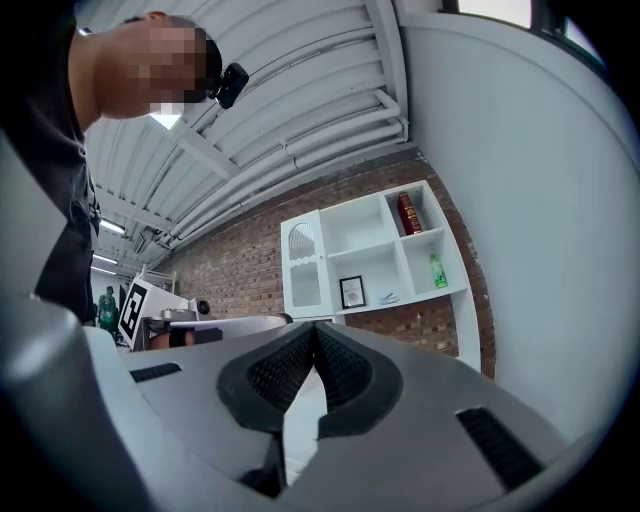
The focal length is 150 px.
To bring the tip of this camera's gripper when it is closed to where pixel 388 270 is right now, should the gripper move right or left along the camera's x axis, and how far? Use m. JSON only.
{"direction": "right", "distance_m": 0.473}

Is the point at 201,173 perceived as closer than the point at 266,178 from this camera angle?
No

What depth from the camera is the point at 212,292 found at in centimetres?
168.5

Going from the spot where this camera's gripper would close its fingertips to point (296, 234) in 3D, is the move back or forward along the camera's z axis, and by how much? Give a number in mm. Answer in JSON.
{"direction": "forward", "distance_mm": 890}

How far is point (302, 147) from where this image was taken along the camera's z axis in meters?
1.108

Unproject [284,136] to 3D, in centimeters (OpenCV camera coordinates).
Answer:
(-34.8, -120.9, 134.9)

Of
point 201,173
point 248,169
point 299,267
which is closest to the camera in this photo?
point 299,267

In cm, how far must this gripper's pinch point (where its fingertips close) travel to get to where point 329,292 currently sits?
70.7

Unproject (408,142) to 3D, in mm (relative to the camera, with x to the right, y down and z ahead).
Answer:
(941, -1121, 1216)

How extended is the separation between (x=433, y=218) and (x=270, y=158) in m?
1.350

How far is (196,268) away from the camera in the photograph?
6.608ft

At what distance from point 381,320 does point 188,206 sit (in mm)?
3075

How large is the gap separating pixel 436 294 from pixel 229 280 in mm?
1901

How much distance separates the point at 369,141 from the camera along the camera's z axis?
1134 mm

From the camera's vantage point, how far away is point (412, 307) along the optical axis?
87.2 cm

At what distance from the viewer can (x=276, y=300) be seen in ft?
4.221

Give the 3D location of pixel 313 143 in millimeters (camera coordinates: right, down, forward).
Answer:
(-32, -881, 1082)

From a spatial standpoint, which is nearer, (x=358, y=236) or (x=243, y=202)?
(x=358, y=236)

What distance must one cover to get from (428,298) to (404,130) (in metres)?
1.319

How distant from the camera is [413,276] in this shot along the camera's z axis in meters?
0.848

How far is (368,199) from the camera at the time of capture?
0.897 metres

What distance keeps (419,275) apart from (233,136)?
6.787ft

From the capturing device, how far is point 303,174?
55.33 inches

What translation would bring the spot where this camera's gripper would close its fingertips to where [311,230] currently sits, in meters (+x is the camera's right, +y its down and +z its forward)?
(-0.031, -0.182, 0.841)

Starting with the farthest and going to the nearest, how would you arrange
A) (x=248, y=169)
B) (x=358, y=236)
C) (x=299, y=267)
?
(x=248, y=169)
(x=358, y=236)
(x=299, y=267)

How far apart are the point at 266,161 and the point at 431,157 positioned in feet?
4.829
